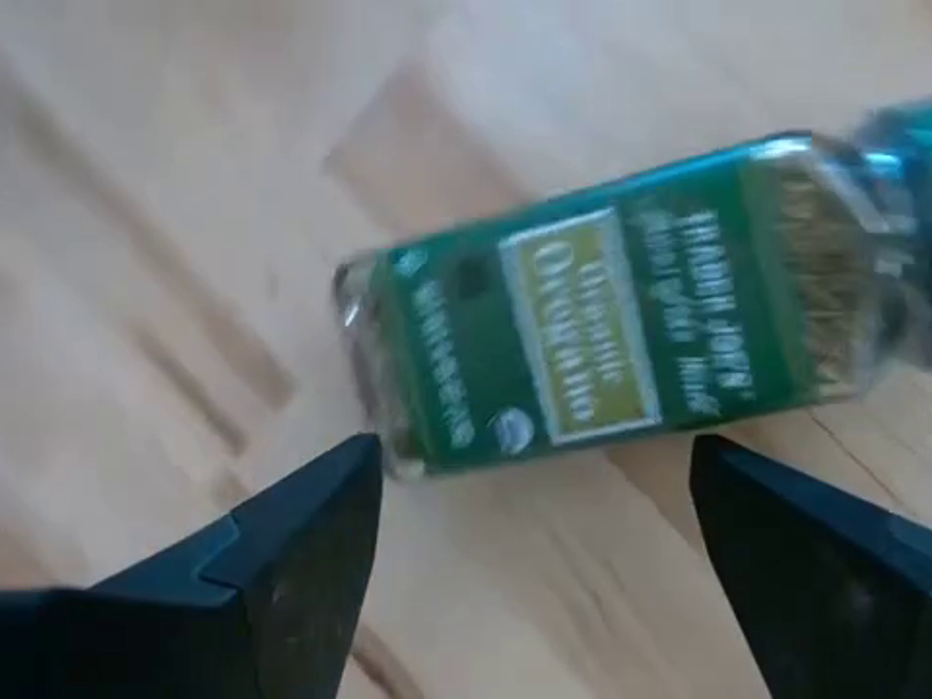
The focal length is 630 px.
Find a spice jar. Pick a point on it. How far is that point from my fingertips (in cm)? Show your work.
Where the fingertips would meet: pixel (542, 458), depth ~ 10.9 cm
Spice jar: pixel (665, 319), depth ~ 9.8 cm
Ahead = object depth - fingertip depth = 9.8 - 10.9 = -1.1 cm
Right of the fingertips ~ 1.8 cm
Down from the fingertips ~ -2.3 cm
Straight-line distance = sqrt(ahead**2 + right**2 + down**2) = sqrt((-1.1)**2 + 1.8**2 + (-2.3)**2) = 3.1 cm
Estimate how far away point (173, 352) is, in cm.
16.8
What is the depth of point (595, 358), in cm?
10.1
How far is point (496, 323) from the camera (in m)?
0.10
